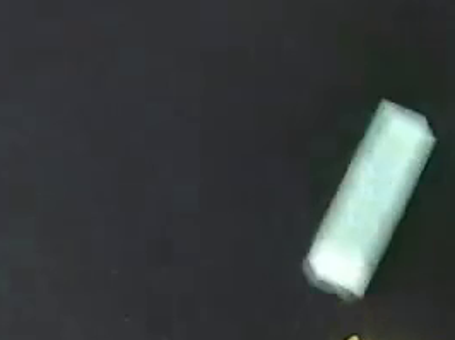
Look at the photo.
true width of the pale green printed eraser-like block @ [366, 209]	0.8in
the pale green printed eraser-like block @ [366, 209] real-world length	2.5in
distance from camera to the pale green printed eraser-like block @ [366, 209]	9.7in
